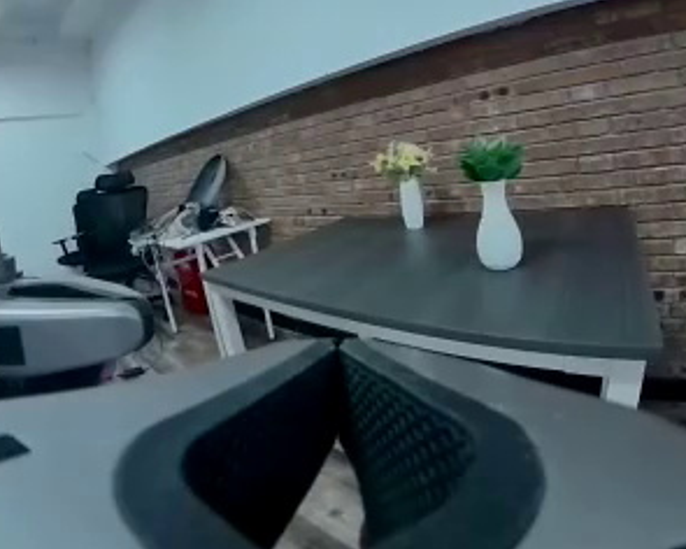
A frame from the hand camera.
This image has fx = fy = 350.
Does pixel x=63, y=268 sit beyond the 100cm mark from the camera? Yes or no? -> Yes
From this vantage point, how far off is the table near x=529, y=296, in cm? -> 65.7cm
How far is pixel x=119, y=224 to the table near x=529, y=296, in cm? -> 304.8cm
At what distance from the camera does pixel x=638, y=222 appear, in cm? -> 96.7cm
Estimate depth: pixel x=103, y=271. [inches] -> 99.5in
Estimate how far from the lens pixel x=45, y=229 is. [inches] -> 132.3in
